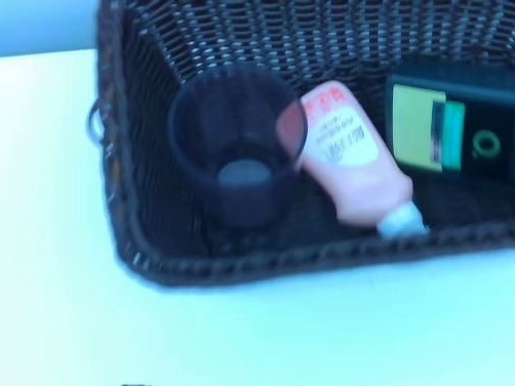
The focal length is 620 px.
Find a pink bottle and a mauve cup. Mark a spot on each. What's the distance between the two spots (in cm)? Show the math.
Pink bottle: pixel (352, 165), depth ≈ 36.9 cm
Mauve cup: pixel (232, 154), depth ≈ 40.5 cm
Gap in the image plane ≈ 7.8 cm
Depth gap = 40.5 - 36.9 = 3.6 cm
Distance = √(gap in the image plane² + depth gap²) = √(7.8² + 3.6²) = 8.6 cm
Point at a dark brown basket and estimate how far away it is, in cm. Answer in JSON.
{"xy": [337, 252], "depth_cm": 30.7}
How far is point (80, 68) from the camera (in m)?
0.42
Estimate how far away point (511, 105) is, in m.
0.34
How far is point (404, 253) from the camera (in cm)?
30.6
